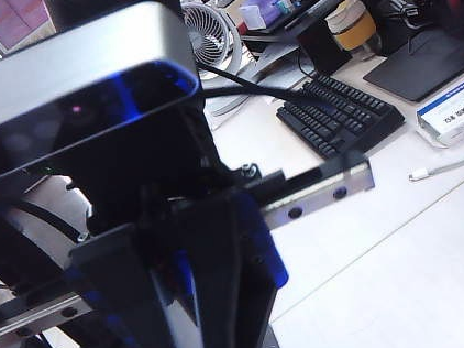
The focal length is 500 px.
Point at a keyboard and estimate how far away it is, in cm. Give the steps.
Pixel: (354, 120)
Opposite edges: (310, 146), (364, 92)
Span in pixels = √((364 − 310)² + (146 − 92)²) = 76 px
Physical span ≈ 12.7 cm
Distance = focal length × physical span / span in pixels = 500 × 12.7 / 76 = 83.6 cm
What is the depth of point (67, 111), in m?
0.140
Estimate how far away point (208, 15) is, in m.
1.373
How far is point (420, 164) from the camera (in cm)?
67.4
